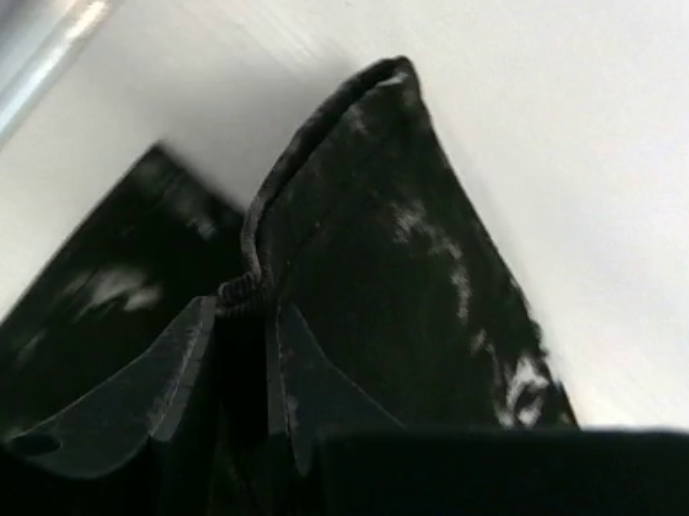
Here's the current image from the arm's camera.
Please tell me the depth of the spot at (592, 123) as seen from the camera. That's 0.324 metres.
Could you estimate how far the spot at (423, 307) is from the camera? Somewhere near 0.308 metres.
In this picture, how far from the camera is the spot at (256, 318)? Close to 0.134 metres.
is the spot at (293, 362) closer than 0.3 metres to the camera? Yes.
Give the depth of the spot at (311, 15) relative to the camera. That's 0.291 metres.
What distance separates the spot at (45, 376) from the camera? That's 0.297 metres.
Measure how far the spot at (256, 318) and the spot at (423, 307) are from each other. Looks like 0.181 metres.
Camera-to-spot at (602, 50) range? Approximately 0.319 metres.
